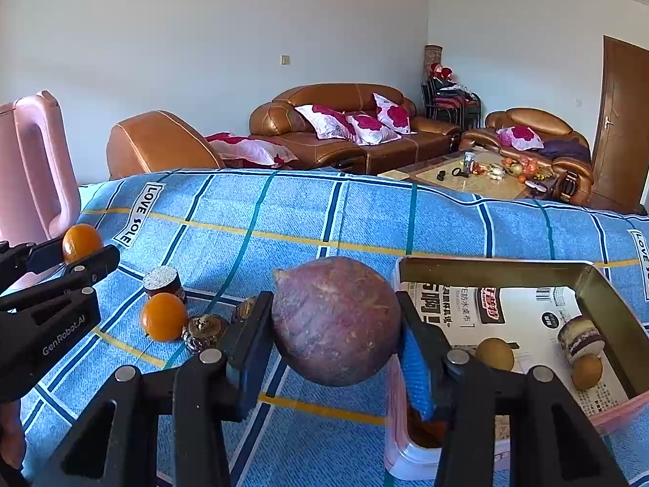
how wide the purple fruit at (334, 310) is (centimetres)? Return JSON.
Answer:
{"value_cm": 4.3}
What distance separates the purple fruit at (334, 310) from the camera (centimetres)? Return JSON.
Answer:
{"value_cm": 8.9}
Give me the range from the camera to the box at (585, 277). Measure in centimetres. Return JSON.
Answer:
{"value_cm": 20.3}
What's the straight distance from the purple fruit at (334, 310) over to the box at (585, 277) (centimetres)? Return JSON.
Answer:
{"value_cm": 26.7}
